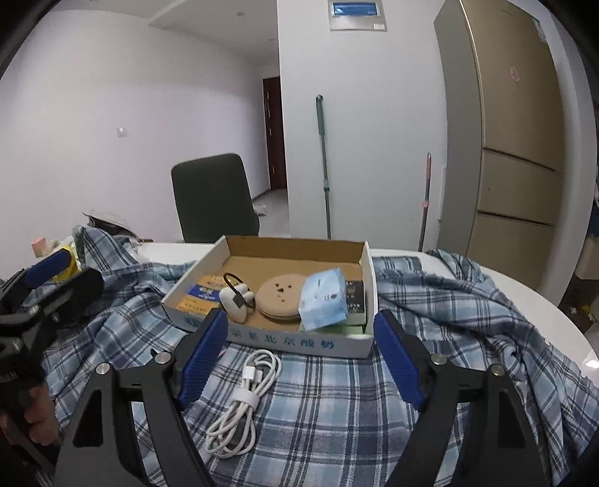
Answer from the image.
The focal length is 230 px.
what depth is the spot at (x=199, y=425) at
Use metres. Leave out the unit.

0.141

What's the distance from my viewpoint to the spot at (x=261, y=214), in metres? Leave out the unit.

3.125

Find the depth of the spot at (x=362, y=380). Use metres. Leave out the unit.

0.188

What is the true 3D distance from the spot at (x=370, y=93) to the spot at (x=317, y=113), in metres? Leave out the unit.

0.331

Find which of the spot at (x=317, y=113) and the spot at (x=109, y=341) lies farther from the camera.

spot at (x=317, y=113)

